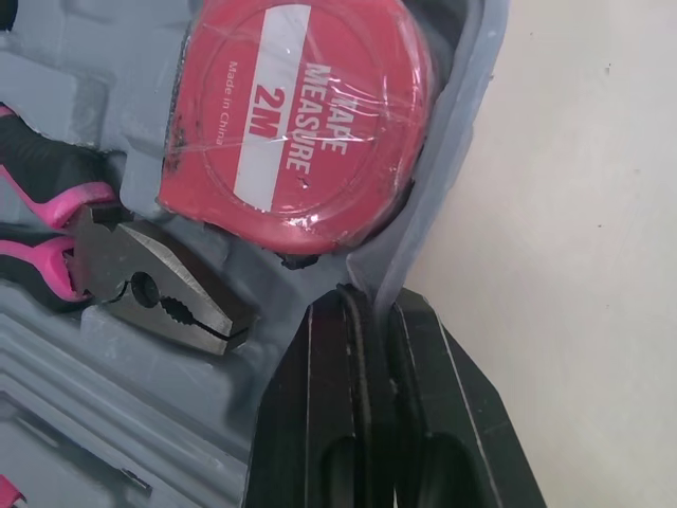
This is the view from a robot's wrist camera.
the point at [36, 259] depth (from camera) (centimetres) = 12.4
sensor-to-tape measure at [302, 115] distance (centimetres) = 7.8
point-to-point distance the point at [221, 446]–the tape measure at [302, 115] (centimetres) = 8.4
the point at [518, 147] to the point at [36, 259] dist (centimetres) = 13.9
